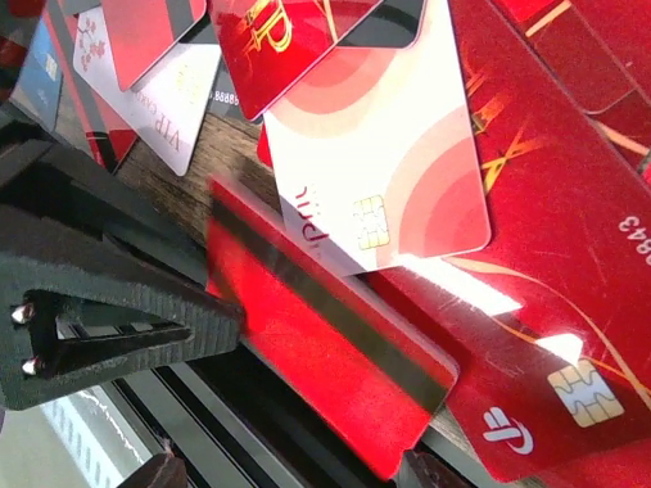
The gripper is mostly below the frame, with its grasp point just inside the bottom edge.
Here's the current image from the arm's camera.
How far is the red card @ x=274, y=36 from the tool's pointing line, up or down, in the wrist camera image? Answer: 0.079 metres up
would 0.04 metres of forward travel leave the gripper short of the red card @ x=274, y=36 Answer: Yes
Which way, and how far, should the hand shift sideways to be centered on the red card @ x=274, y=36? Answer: 0.005 metres left
